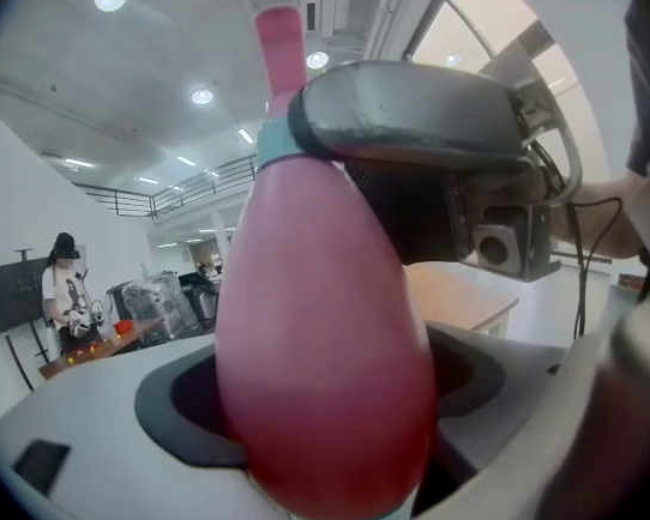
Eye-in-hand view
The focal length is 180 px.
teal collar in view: Yes
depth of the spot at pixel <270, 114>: 59 millimeters
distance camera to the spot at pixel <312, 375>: 44 millimeters
